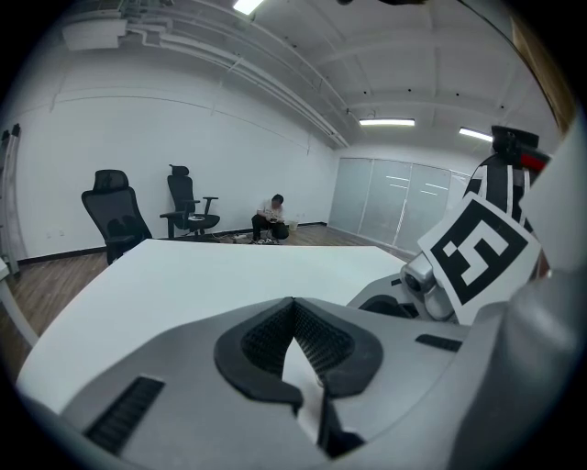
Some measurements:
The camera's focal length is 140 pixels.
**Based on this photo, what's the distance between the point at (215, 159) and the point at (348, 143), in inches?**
140.5 in

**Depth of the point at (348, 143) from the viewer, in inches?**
135.9 in

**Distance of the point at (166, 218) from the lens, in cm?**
157.8 cm

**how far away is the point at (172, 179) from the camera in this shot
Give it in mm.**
1337 mm

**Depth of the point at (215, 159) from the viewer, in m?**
1.852 m

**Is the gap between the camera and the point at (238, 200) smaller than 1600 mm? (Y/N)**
N

